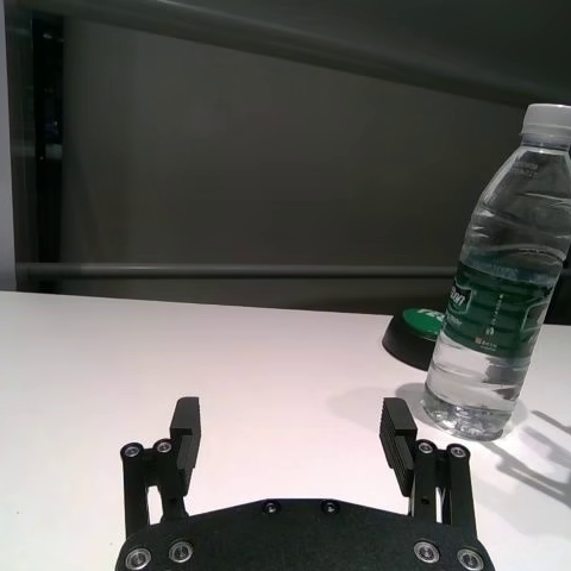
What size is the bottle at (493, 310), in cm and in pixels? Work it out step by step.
Physical size ≈ 21.5 cm
Endpoints: (453, 432), (561, 106)
Apparent size = sqrt((561 - 453)^2 + (432 - 106)^2) = 343 px
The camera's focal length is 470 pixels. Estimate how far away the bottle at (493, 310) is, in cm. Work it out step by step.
Depth = focal length * physical size / apparent size = 470 * 21.5 / 343 = 29.5 cm
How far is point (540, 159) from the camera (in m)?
0.278
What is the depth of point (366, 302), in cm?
109.2
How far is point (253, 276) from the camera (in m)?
0.744
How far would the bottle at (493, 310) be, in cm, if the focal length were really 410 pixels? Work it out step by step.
Depth = focal length * physical size / apparent size = 410 * 21.5 / 343 = 25.7 cm
